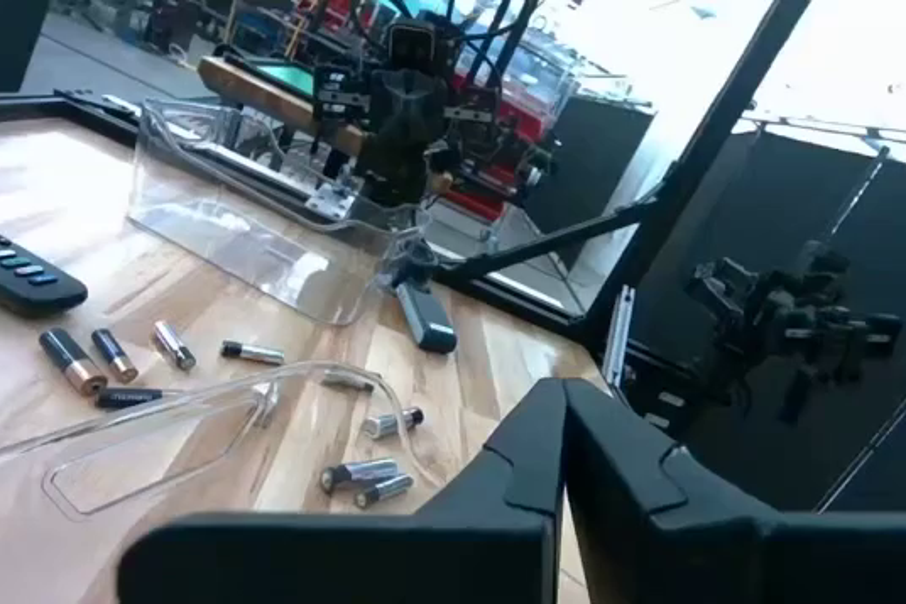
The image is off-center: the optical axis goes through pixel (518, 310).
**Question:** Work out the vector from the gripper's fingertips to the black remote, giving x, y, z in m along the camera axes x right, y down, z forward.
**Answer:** (-0.312, -0.036, 0.219)

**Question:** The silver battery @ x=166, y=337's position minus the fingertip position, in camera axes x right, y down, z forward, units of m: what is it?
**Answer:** (-0.254, 0.001, 0.268)

